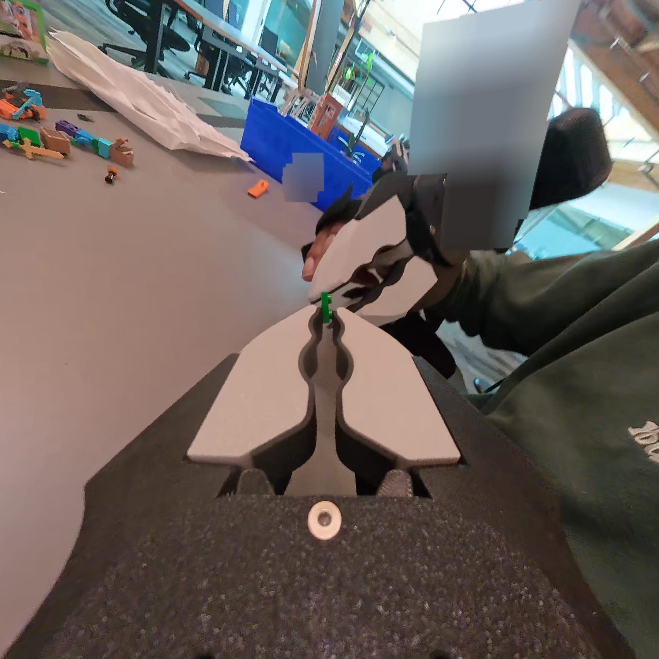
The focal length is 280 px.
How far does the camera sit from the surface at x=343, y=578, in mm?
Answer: 42
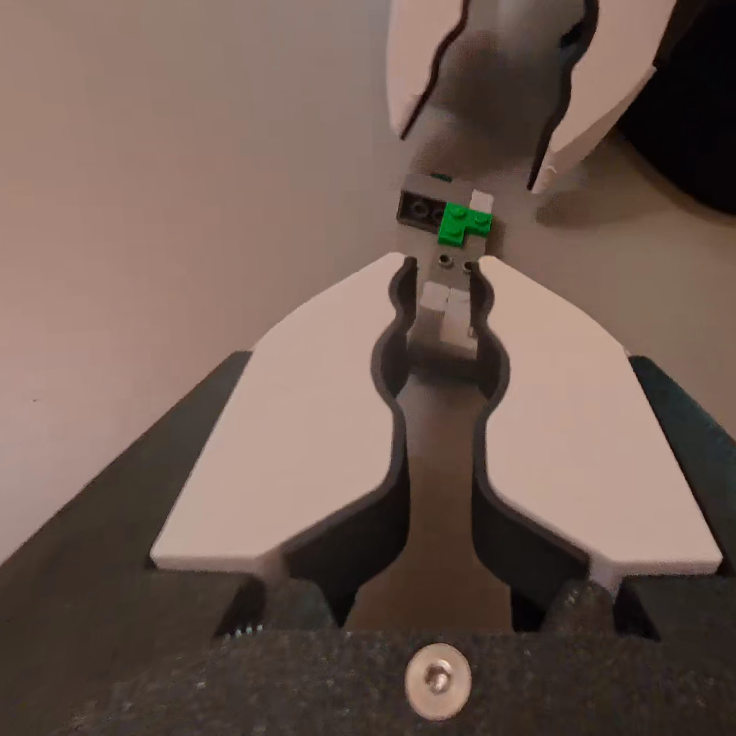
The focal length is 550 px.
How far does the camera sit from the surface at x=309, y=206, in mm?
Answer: 200
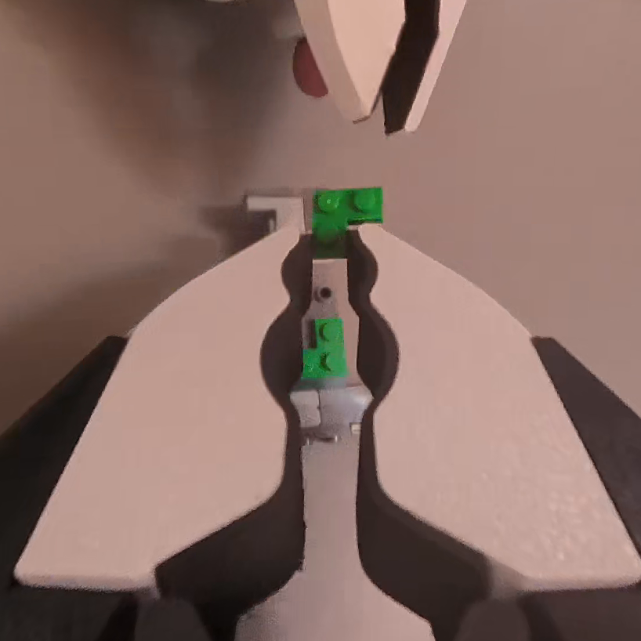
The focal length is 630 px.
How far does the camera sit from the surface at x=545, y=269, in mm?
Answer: 222
